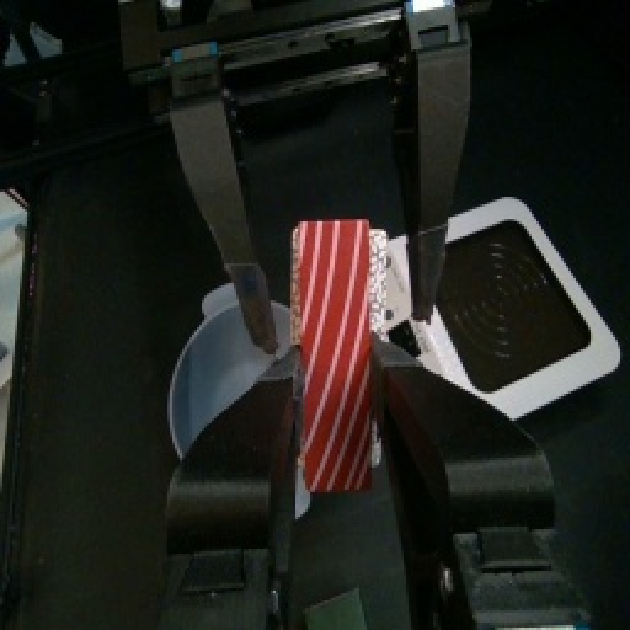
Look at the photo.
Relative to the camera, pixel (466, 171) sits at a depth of 19.6 inches.
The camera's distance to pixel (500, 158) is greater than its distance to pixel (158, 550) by 7.3 inches.
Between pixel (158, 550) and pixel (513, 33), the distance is 30.1 inches.
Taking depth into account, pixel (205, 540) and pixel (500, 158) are 21.3 inches apart.
